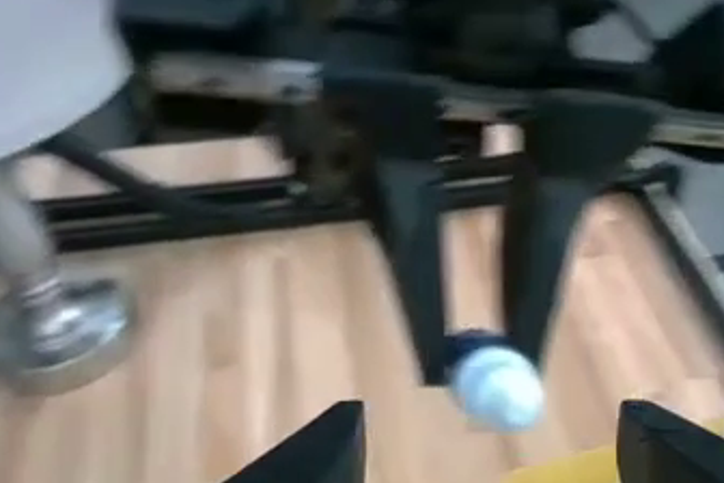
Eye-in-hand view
**Which border of the image, right or left, is nearer to the held bottle at <490, 384>? Answer in JSON.**
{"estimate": "right"}

**Suppose the photo fades out column by column, beginning on the right. Is the held bottle at <490, 384> gone before the middle of the picture? Answer in JSON.**
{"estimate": "yes"}

